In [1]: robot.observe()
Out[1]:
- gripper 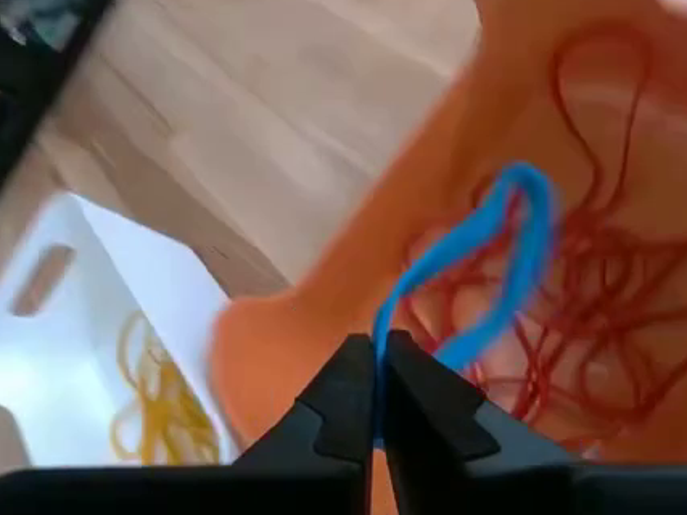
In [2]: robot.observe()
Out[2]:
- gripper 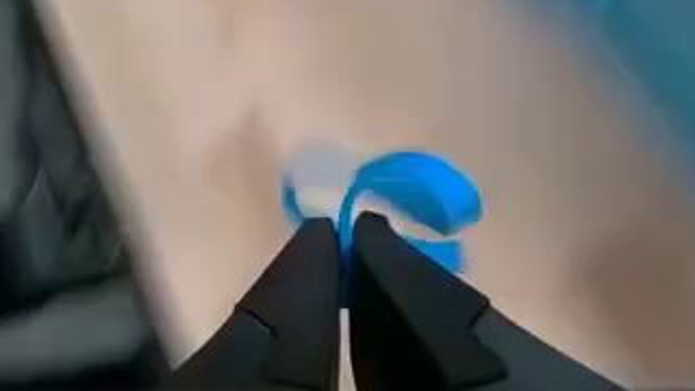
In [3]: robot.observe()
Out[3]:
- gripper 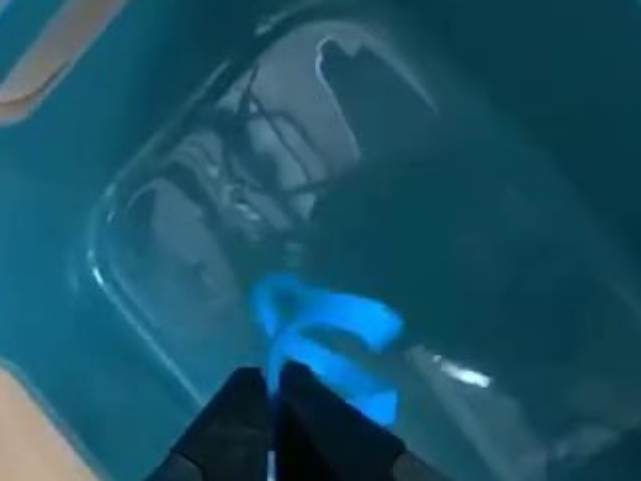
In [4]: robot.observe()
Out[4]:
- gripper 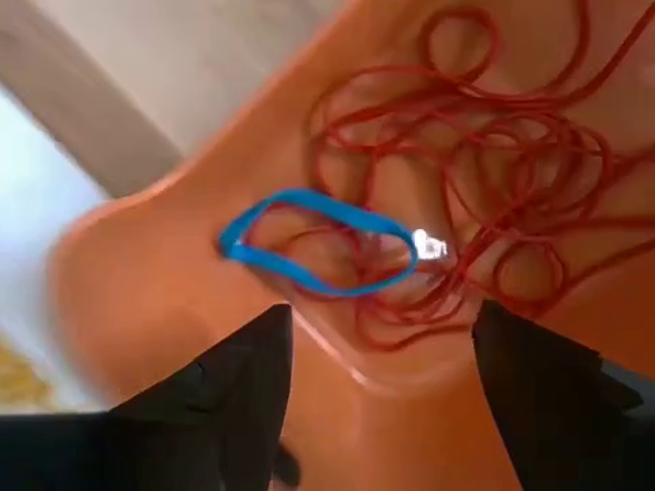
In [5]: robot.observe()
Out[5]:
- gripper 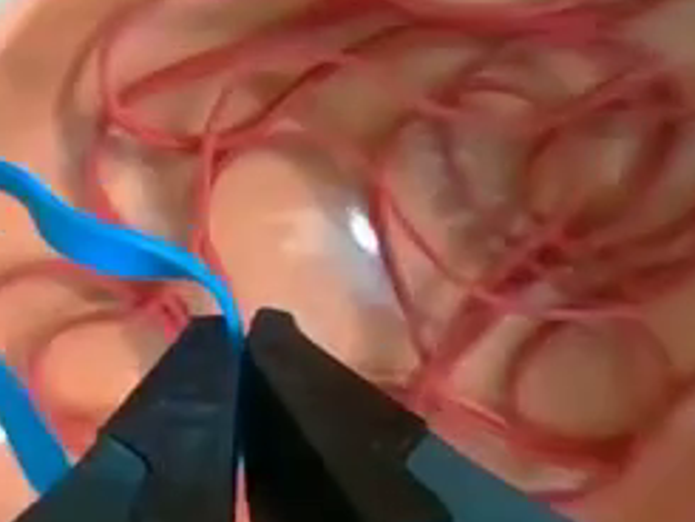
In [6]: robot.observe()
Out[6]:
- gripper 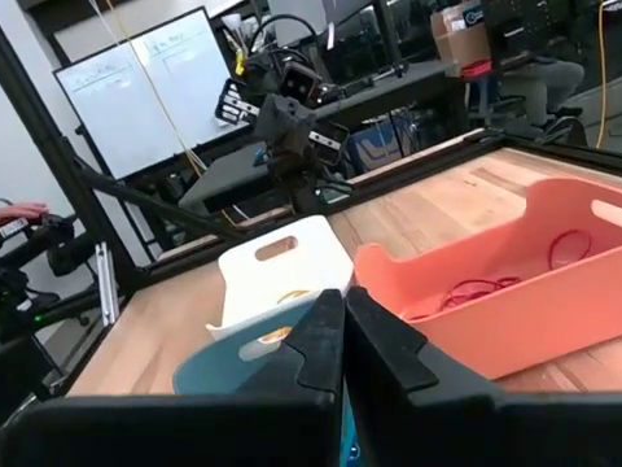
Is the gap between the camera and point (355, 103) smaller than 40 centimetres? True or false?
False.
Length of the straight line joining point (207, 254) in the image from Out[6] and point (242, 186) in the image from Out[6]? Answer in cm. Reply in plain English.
The real-world distance between point (207, 254) in the image from Out[6] and point (242, 186) in the image from Out[6] is approximately 34.8 centimetres.
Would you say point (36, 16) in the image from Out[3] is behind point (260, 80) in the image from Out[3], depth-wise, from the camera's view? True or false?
False.
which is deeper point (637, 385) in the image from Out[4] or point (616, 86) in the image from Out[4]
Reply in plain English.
Between point (637, 385) in the image from Out[4] and point (616, 86) in the image from Out[4], the greater distance from the camera belongs to point (616, 86) in the image from Out[4].
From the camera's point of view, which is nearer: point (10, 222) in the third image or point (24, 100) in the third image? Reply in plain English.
Of the two, point (10, 222) in the third image and point (24, 100) in the third image, the one nearest the camera is point (24, 100) in the third image.
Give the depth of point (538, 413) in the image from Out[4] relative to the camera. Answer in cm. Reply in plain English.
The distance between the lens and point (538, 413) in the image from Out[4] is 7.5 centimetres.
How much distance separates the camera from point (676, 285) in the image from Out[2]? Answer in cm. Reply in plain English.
Along the camera's viewing axis, point (676, 285) in the image from Out[2] is 25.6 centimetres out.
